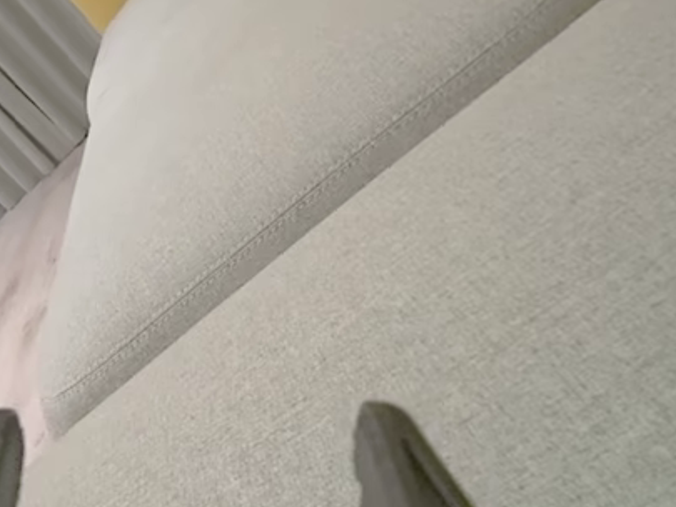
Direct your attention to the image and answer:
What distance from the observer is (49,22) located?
11.349 ft

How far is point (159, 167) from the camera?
76.8cm

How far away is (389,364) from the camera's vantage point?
29.1 centimetres

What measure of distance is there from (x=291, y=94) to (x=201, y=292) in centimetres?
18.4

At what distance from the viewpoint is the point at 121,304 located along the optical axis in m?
0.644

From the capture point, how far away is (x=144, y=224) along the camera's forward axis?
0.706m

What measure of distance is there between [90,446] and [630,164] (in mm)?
276

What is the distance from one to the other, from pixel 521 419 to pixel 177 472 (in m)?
0.145

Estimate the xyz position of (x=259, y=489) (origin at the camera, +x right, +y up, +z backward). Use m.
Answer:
(-0.026, -0.081, -0.278)

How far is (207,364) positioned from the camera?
0.388 m

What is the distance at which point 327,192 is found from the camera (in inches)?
23.84

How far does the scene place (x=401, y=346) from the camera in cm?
29.4

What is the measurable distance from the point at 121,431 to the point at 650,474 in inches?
10.31

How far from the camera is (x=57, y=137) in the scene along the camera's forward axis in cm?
361.3

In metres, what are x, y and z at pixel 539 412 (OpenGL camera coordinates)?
(0.054, -0.044, -0.236)

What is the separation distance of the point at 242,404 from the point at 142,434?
6.8 cm

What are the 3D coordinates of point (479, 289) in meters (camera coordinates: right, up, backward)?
(0.047, -0.013, -0.296)
